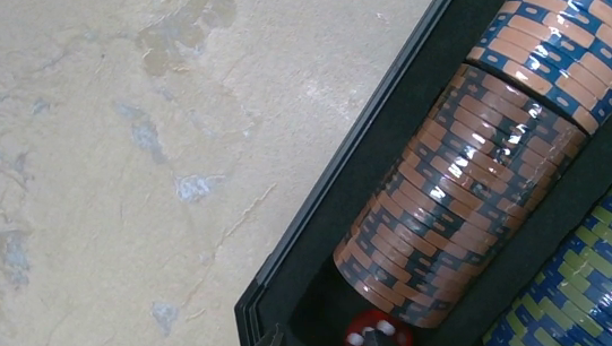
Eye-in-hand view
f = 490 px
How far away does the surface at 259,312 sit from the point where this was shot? ~17.0 cm
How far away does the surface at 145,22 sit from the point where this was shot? ~24.8 cm
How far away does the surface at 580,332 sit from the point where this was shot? ~11.2 cm
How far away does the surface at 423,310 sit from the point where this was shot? ~13.3 cm
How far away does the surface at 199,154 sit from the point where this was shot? ~23.9 cm
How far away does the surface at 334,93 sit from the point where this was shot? ~21.0 cm
